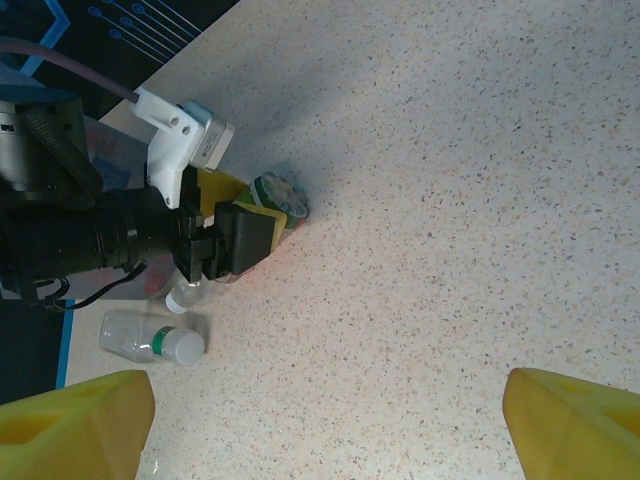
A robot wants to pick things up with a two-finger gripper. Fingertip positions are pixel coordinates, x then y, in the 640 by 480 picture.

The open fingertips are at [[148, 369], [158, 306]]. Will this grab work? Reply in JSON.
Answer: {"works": true}

